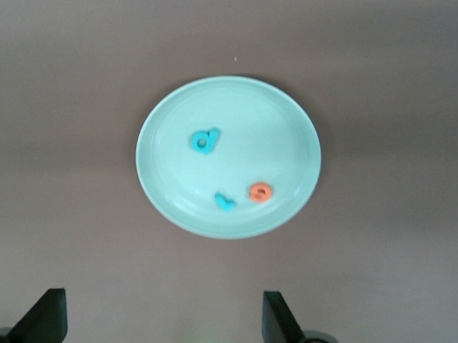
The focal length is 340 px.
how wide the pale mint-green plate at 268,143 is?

Probably around 19.5 cm.

